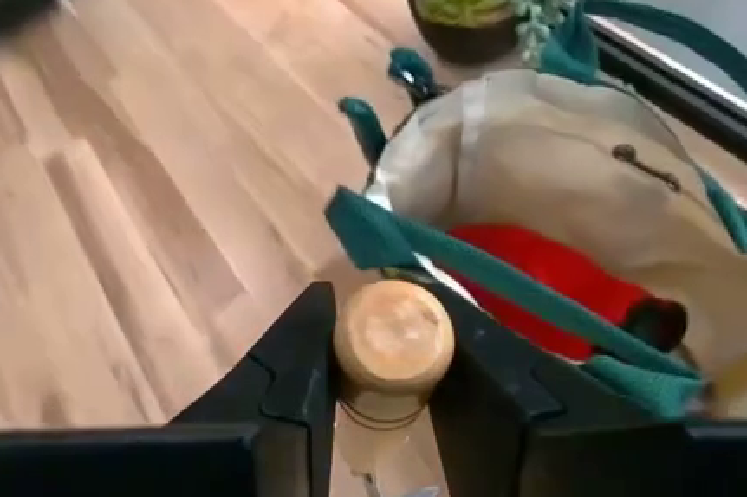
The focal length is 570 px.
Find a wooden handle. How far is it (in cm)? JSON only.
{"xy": [392, 336], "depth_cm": 7.7}
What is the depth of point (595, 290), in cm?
27.6
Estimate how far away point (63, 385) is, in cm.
38.5
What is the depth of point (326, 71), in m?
0.49
